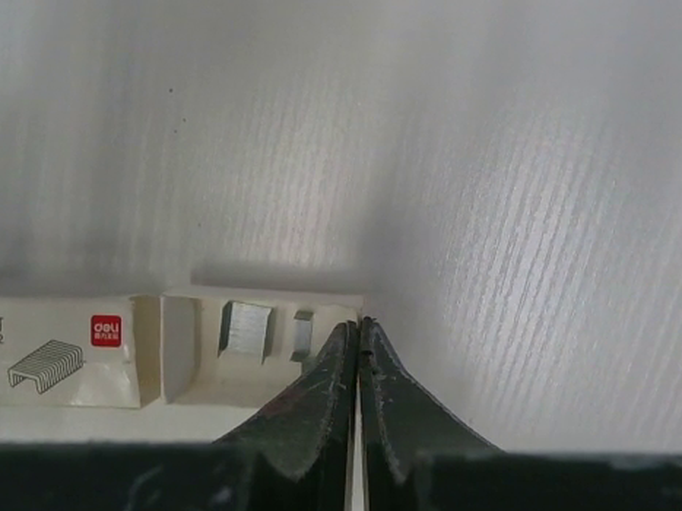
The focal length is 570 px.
- Given 30 cm, is the spot at (595, 316) nearer the camera than that? Yes or no?
- yes
- Okay, the spot at (107, 450) versus the spot at (454, 251): which one's closer to the camera? Reply in plain English.
- I'd say the spot at (107, 450).
- Report the depth value at the spot at (377, 215). Reply in plain English.
- About 15.6 cm from the camera.
- Can you tell how far the spot at (638, 69) is from the camera? Reply in plain English.
- Around 14.1 cm.
- I want to know how far the spot at (587, 412) is from the camera. Reply in plain English.
- 16.0 cm from the camera.
- camera to the spot at (381, 45) distance pls
Reply in plain English.
- Around 14.7 cm.
